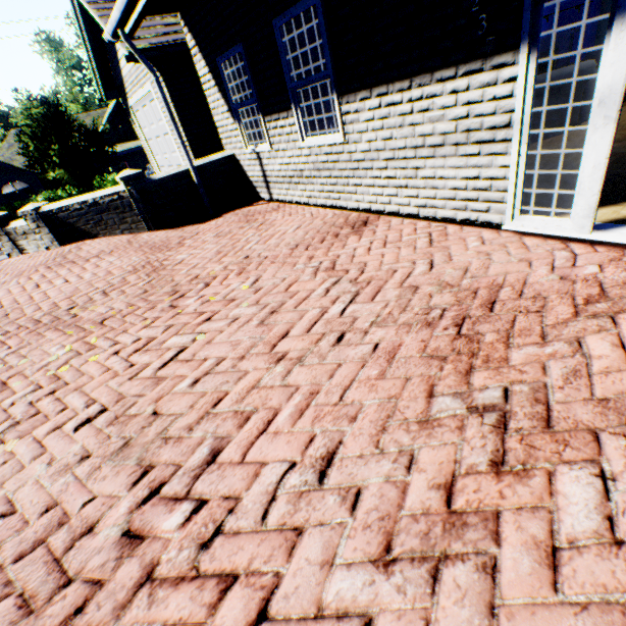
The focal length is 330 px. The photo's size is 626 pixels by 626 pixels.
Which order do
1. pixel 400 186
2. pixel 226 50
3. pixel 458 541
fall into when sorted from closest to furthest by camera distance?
pixel 458 541 < pixel 400 186 < pixel 226 50

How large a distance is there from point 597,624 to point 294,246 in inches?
163

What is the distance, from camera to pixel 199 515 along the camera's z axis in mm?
1659

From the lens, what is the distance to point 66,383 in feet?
9.29

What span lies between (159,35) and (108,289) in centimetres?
747

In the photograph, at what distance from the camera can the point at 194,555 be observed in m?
1.51

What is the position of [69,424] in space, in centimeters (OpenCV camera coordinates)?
(-180, 82, 240)

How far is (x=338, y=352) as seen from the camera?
248cm

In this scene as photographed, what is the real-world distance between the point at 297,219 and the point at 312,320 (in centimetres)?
312

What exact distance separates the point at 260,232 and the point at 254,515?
14.5 feet

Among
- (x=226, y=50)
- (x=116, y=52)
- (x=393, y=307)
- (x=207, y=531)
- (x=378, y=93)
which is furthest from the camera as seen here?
(x=116, y=52)

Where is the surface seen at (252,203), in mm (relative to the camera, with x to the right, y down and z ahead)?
(-1364, -2473, 7330)

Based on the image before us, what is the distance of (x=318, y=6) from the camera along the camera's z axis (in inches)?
150

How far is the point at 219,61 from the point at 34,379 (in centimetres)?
600

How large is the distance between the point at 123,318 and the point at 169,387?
5.38 feet

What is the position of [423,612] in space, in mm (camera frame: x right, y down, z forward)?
(403, 1088, 1192)

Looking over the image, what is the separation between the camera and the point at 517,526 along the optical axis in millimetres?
1348

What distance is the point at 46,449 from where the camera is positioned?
7.34 feet

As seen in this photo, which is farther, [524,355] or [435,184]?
[435,184]

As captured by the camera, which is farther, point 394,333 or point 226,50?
point 226,50

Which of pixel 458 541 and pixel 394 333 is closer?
pixel 458 541

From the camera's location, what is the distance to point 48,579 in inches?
60.8

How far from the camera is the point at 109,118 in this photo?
34133 mm
